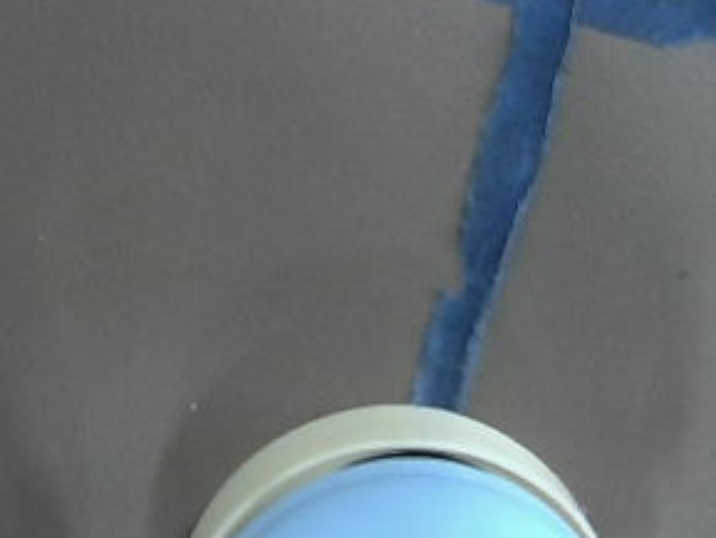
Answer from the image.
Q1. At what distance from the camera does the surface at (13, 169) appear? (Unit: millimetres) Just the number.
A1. 159

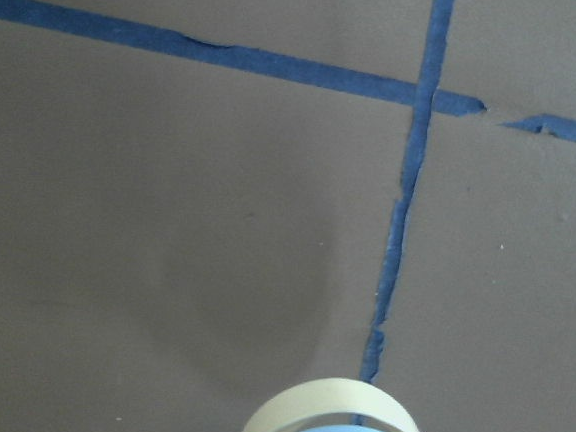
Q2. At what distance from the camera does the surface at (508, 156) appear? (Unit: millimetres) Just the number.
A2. 216

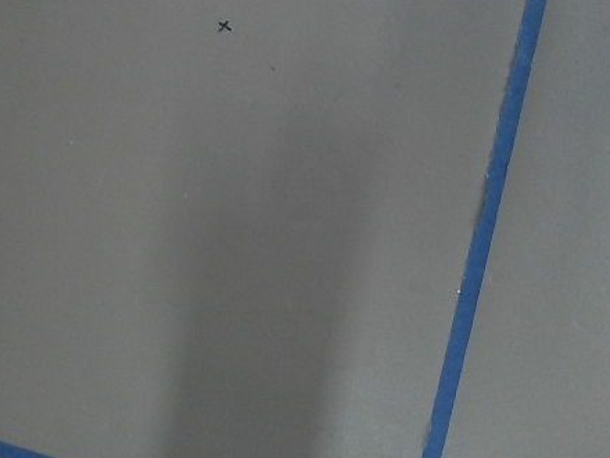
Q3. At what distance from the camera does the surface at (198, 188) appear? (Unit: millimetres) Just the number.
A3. 367

